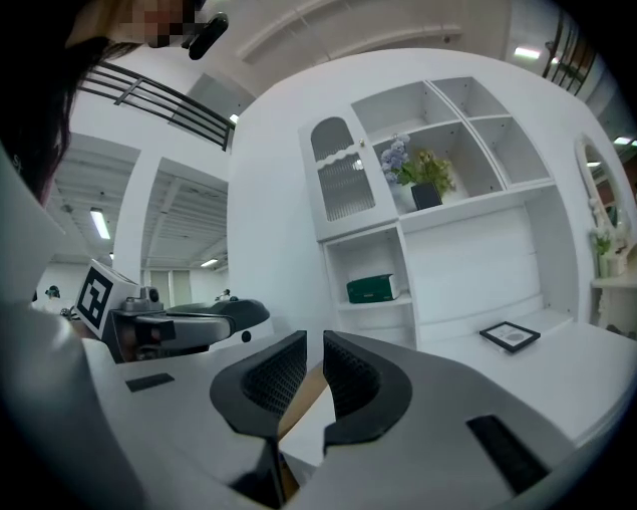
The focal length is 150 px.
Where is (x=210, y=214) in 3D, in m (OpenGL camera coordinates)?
(-1.944, 0.731, -2.331)

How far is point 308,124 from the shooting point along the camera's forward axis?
0.636 m

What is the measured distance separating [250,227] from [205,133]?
1683 millimetres

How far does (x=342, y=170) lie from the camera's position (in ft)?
1.764

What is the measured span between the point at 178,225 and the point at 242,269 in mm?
2529

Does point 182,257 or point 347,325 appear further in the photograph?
point 182,257

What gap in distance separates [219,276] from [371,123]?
651.6 cm

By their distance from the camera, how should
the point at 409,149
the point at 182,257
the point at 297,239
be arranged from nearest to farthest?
the point at 409,149 → the point at 297,239 → the point at 182,257

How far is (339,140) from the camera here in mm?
548

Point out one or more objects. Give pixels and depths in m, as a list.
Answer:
- pack (373, 289): 0.468 m
- potted plant (424, 179): 0.456 m

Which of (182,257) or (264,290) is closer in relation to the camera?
(264,290)

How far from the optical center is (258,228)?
1128mm

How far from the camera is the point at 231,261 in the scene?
1.316m

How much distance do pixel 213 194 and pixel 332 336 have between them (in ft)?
8.366

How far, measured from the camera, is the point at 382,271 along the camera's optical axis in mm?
672

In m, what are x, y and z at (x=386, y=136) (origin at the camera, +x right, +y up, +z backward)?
(0.376, 0.656, -0.666)

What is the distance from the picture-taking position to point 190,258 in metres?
4.292

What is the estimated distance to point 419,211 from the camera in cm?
41.0
